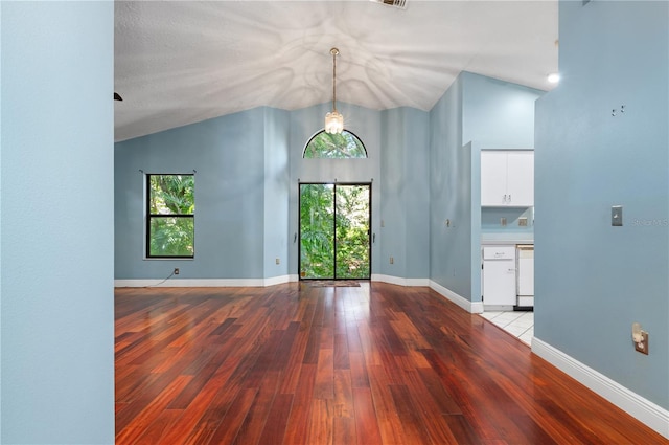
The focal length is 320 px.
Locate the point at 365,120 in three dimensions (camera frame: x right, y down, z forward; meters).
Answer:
(0.58, -1.91, 6.10)

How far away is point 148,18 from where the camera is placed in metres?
2.94

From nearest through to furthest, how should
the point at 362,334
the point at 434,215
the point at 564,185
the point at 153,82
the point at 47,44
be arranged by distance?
the point at 47,44, the point at 564,185, the point at 362,334, the point at 153,82, the point at 434,215

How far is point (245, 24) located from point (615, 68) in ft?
10.2

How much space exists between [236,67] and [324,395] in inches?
152

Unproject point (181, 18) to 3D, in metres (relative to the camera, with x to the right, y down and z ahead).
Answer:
(-1.43, -1.91, 3.04)

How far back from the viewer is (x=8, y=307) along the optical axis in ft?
2.52

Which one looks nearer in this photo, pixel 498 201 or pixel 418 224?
pixel 498 201

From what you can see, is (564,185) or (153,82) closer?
(564,185)

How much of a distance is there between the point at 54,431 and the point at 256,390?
1.21 metres

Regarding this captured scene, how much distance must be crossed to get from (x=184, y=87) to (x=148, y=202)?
7.75ft

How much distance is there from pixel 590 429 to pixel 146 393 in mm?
2425

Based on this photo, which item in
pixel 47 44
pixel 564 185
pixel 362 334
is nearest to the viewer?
pixel 47 44

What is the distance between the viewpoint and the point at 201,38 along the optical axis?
3365mm

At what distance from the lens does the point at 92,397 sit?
3.42 ft

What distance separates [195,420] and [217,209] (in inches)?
168

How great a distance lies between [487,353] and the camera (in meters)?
2.58

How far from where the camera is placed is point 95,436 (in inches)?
41.8

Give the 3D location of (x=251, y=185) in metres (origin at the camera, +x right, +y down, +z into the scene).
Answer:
(-1.43, -0.63, 5.57)

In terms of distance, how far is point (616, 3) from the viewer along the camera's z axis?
6.20 ft

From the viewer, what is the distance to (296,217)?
6070 mm

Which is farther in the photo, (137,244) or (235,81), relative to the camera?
(137,244)

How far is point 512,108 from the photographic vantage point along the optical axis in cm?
415
